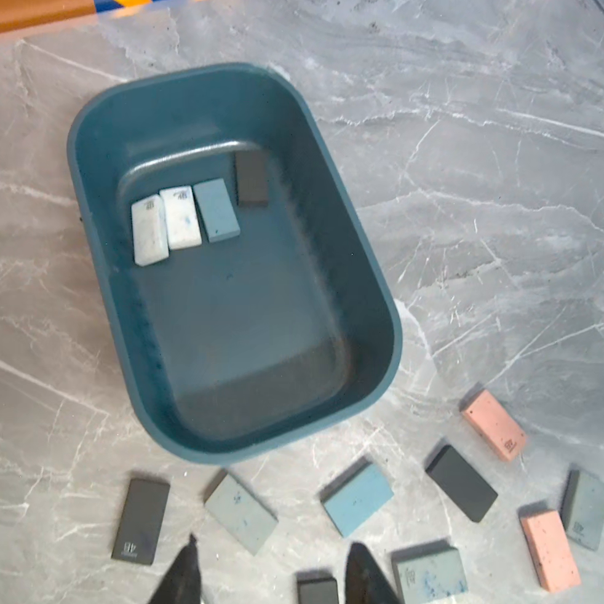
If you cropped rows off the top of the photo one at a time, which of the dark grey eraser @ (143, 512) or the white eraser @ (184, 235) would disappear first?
The white eraser
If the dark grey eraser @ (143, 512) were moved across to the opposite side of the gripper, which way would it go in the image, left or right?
Right
